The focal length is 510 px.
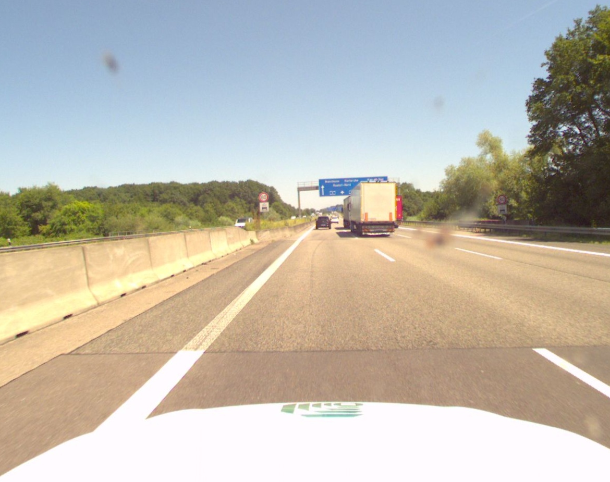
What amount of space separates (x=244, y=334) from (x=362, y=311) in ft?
7.64

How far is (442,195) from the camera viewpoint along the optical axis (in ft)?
260

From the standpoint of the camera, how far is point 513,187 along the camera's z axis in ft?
194

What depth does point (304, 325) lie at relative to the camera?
726cm

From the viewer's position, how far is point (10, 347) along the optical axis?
6620mm

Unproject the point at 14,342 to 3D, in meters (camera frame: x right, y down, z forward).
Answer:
(-3.81, 1.30, 6.84)

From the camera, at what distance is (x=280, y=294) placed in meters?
10.3

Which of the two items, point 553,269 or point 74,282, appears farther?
point 553,269

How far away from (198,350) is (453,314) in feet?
12.6

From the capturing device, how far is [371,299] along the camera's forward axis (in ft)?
30.5

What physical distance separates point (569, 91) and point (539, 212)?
11346 millimetres

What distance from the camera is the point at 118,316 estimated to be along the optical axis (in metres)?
8.35

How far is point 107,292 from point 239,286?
9.25 feet

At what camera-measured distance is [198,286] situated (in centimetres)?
1180

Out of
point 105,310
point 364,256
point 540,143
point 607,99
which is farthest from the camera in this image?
point 540,143

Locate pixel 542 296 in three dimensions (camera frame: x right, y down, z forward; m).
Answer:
(4.34, 0.99, 9.17)

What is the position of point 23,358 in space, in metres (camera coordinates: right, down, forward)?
(-3.21, 1.31, 5.95)

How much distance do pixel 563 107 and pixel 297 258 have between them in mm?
26681

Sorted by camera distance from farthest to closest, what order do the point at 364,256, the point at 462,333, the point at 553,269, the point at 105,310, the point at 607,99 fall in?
the point at 607,99, the point at 364,256, the point at 553,269, the point at 105,310, the point at 462,333

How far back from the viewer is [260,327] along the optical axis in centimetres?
720

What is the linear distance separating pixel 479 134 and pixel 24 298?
228 ft

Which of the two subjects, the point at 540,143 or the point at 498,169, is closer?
the point at 540,143

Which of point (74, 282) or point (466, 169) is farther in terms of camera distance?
point (466, 169)
